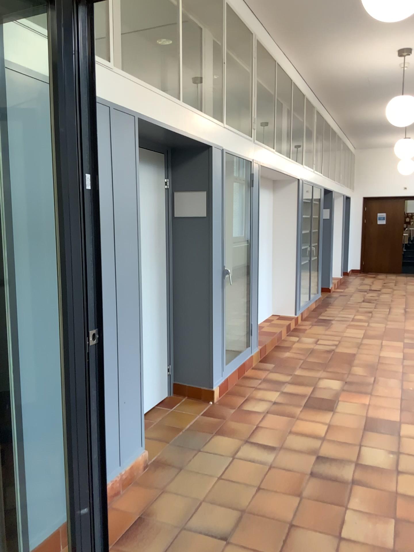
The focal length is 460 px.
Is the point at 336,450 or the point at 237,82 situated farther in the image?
the point at 237,82

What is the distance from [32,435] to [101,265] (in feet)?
2.93

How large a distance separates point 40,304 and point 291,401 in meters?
2.55

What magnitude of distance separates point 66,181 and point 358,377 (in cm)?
382

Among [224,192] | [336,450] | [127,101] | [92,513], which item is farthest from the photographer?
[224,192]

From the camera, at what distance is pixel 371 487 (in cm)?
266

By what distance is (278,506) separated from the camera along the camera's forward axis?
2490 mm

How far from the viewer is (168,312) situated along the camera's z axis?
3973 mm

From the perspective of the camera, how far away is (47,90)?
1.98 meters

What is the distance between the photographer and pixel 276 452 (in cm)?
306

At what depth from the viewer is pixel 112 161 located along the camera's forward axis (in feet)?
8.14

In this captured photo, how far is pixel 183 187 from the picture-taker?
152 inches

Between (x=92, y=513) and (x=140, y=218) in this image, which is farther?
(x=140, y=218)

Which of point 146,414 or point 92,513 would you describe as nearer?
point 92,513

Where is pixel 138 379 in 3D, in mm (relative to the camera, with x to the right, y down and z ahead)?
(-402, 647, 2703)

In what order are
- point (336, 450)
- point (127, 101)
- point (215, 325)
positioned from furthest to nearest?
1. point (215, 325)
2. point (336, 450)
3. point (127, 101)

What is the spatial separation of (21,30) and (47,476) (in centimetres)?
195

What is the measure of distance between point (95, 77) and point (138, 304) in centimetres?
124

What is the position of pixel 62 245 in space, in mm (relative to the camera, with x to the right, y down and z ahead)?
(-475, -80, 1516)

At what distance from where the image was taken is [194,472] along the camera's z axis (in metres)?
2.83

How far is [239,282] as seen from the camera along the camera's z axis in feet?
15.9

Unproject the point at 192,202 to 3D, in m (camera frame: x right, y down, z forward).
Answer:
(-0.12, -0.57, 3.87)

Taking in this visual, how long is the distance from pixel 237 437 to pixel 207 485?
0.63m
